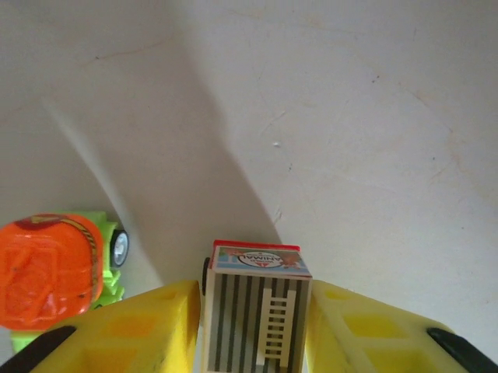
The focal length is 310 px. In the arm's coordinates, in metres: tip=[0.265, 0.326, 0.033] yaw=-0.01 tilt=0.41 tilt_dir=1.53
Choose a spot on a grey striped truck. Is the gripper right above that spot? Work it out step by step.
Grey striped truck: pixel (257, 299)
Going straight down, the gripper lands at: (251, 295)
Offset right in the image: about 0.001 m
Offset up in the image: about 0.007 m
Image right, in the arm's axes = (cos(yaw), sin(yaw)) = (cos(-0.01), sin(-0.01)) = (1.000, -0.010)
Image up, in the arm's axes = (-sin(yaw), cos(yaw)) = (0.010, 1.000)
Move = offset right * image right + offset up * image up = 0.001 * (1.000, -0.010) + 0.007 * (0.010, 1.000) = (0.001, 0.007) m
Goal = tip + move = (0.265, 0.326) + (0.001, 0.007) = (0.266, 0.333) m
Length of the move = sqrt(0.001^2 + 0.007^2) = 0.007 m
Lined up (within 0.02 m)? 0.007 < 0.02, so yes
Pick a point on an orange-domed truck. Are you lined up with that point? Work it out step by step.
Orange-domed truck: pixel (50, 272)
Going straight down, the gripper lands at: (251, 295)
Offset right in the image: about -0.050 m
Offset up in the image: about 0.013 m
Image right, in the arm's axes = (cos(yaw), sin(yaw)) = (cos(-0.01), sin(-0.01)) = (1.000, -0.010)
Image up, in the arm's axes = (-sin(yaw), cos(yaw)) = (0.010, 1.000)
Move = offset right * image right + offset up * image up = -0.050 * (1.000, -0.010) + 0.013 * (0.010, 1.000) = (-0.050, 0.013) m
Goal = tip + move = (0.265, 0.326) + (-0.050, 0.013) = (0.215, 0.339) m
Length of the move = sqrt((-0.050)^2 + 0.013^2) = 0.052 m
Lined up (within 0.02 m)? 0.052 >= 0.02, so no
